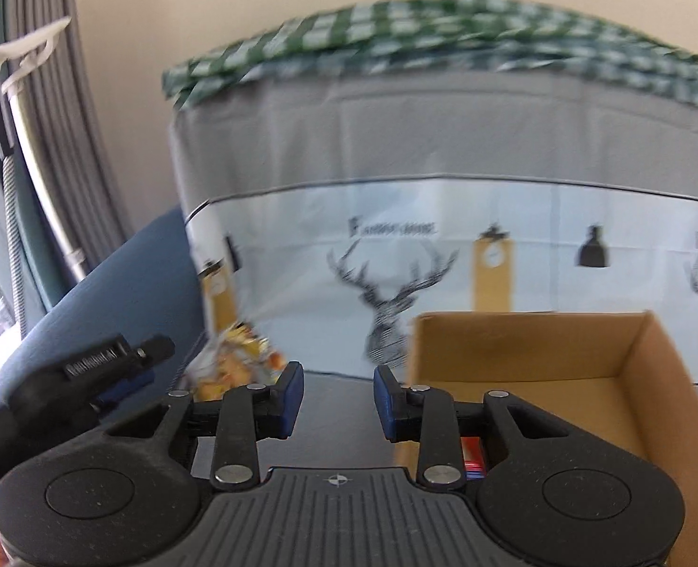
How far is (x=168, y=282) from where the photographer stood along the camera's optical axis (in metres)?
0.442

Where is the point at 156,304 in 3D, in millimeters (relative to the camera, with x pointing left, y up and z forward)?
(251, -27, 411)

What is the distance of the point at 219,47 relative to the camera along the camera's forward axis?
23.18 inches

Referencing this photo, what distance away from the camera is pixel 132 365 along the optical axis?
19.6 centimetres

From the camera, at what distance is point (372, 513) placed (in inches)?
1.87

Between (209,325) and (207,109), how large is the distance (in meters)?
0.345

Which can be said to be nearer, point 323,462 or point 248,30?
point 323,462

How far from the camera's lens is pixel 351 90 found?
0.466 m

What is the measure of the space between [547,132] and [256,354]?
531mm

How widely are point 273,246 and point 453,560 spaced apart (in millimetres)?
553

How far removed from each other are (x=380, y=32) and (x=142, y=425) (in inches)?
20.33

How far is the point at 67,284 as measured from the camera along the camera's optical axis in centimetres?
65.0

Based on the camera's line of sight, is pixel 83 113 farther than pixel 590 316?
Yes

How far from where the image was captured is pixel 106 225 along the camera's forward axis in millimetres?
791

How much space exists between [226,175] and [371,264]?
0.277 metres

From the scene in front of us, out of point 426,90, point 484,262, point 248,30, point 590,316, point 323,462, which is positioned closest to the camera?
point 590,316

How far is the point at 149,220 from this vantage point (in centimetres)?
86.3

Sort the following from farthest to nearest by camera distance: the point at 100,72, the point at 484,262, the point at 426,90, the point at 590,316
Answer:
1. the point at 100,72
2. the point at 484,262
3. the point at 426,90
4. the point at 590,316

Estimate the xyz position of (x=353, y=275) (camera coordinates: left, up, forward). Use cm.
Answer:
(-0.6, 1.2, 53.2)

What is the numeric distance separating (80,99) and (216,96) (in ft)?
1.749

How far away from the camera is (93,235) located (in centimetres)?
74.9

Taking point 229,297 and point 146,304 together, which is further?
point 229,297

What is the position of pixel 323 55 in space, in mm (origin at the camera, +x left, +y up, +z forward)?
(35, 326, 429)
